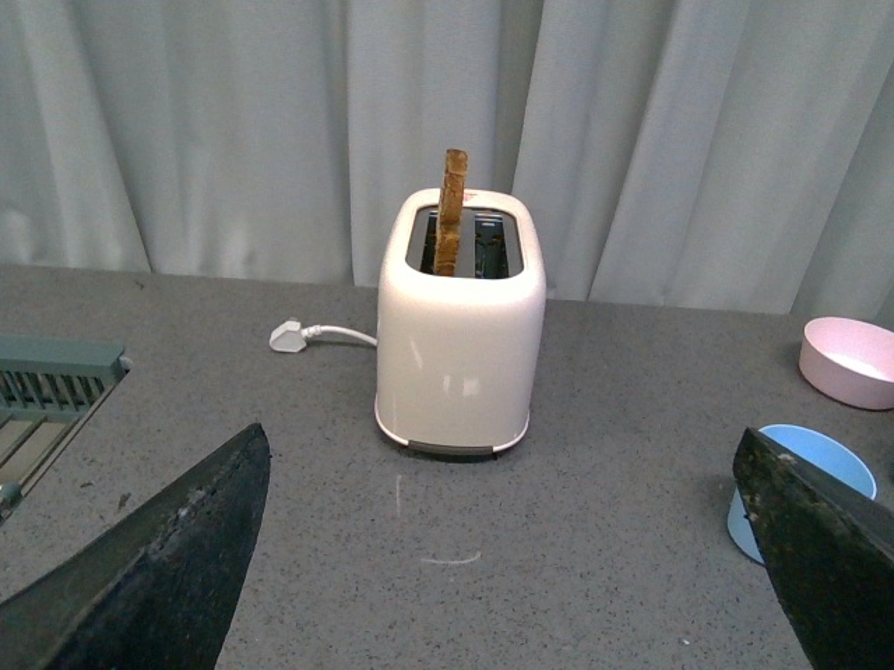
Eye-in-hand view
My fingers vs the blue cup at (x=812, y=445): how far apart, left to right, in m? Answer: 0.259 meters right
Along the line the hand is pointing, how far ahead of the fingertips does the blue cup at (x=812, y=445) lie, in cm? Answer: 23.4 centimeters
